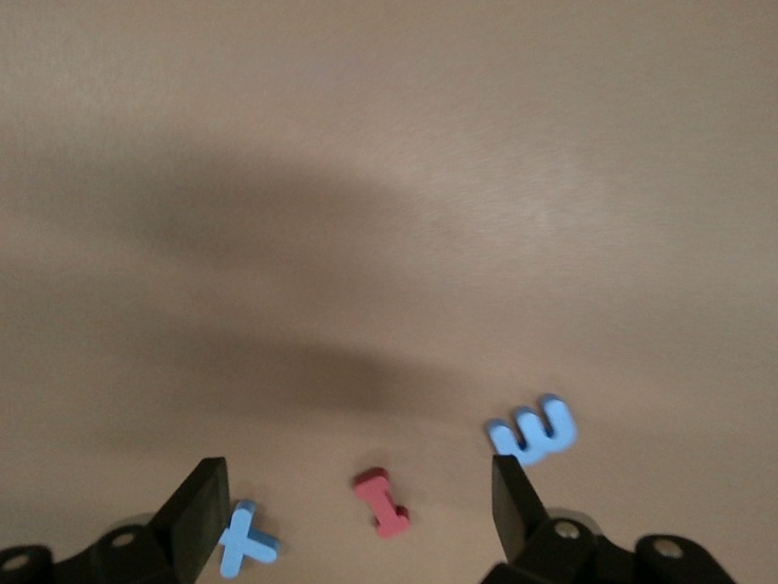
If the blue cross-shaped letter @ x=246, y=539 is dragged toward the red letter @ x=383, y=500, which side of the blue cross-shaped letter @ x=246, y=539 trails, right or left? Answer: left
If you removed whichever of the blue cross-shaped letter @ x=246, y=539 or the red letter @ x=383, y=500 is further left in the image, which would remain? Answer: the red letter
